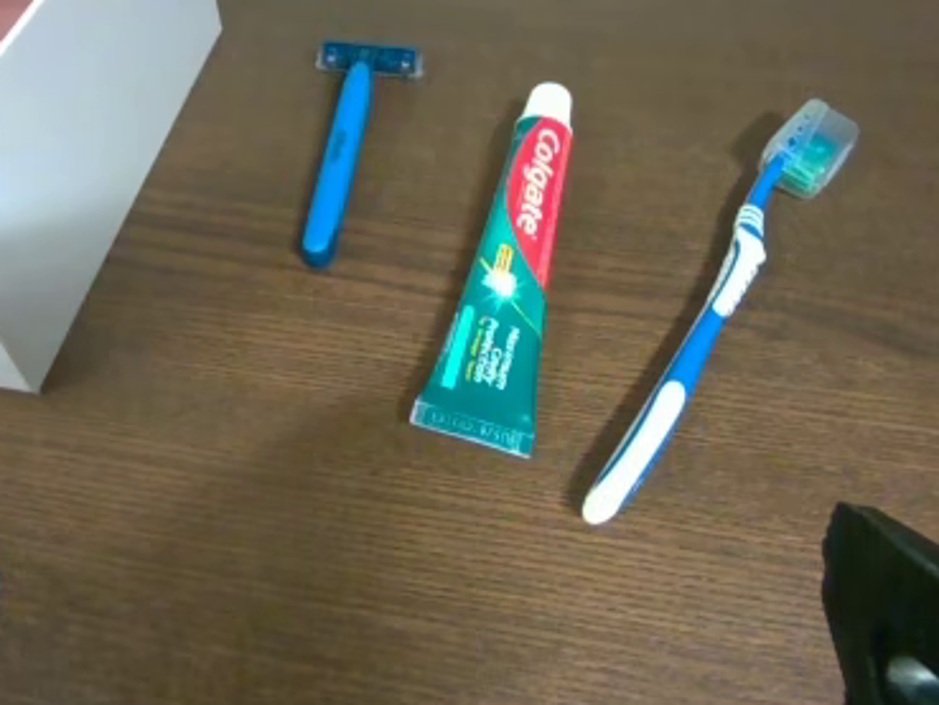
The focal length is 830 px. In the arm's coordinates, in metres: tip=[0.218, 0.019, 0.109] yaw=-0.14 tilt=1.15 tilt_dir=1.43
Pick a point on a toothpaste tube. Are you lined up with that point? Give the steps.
Toothpaste tube: pixel (477, 400)
Spot straight below the gripper: below the picture
Error right in the picture ≈ 0.025 m
Error up in the picture ≈ 0.087 m
Picture right, in the arm's axes = (cos(yaw), sin(yaw)) = (cos(-0.14), sin(-0.14)) = (0.990, -0.140)
Picture up, in the arm's axes = (-sin(yaw), cos(yaw)) = (0.140, 0.990)
Move = error right · picture right + error up · picture up = 0.025 · (0.990, -0.140) + 0.087 · (0.140, 0.990) = (0.037, 0.083) m
New position = tip + move = (0.218, 0.019) + (0.037, 0.083) = (0.255, 0.102) m
Distance to move = √(0.037² + 0.083²) = 0.091 m
Lined up (within 0.02 m)? 0.091 ≥ 0.02, so no
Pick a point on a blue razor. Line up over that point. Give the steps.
Blue razor: pixel (370, 59)
Spot straight below the gripper: below the picture
Error right in the picture ≈ -0.009 m
Error up in the picture ≈ 0.247 m
Picture right, in the arm's axes = (cos(yaw), sin(yaw)) = (cos(-0.14), sin(-0.14)) = (0.990, -0.140)
Picture up, in the arm's axes = (-sin(yaw), cos(yaw)) = (0.140, 0.990)
Move = error right · picture right + error up · picture up = -0.009 · (0.990, -0.140) + 0.247 · (0.140, 0.990) = (0.026, 0.246) m
New position = tip + move = (0.218, 0.019) + (0.026, 0.246) = (0.244, 0.265) m
Distance to move = √(0.026² + 0.246²) = 0.247 m
Lined up to begin with (within 0.02 m)? 0.247 ≥ 0.02, so no
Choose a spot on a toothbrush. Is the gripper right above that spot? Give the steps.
Toothbrush: pixel (810, 146)
Spot straight below the gripper: below the picture
Error right in the picture ≈ 0.151 m
Error up in the picture ≈ 0.189 m
Picture right, in the arm's axes = (cos(yaw), sin(yaw)) = (cos(-0.14), sin(-0.14)) = (0.990, -0.140)
Picture up, in the arm's axes = (-sin(yaw), cos(yaw)) = (0.140, 0.990)
Move = error right · picture right + error up · picture up = 0.151 · (0.990, -0.140) + 0.189 · (0.140, 0.990) = (0.176, 0.166) m
New position = tip + move = (0.218, 0.019) + (0.176, 0.166) = (0.394, 0.185) m
Distance to move = √(0.176² + 0.166²) = 0.242 m
Lined up (within 0.02 m)? 0.242 ≥ 0.02, so no
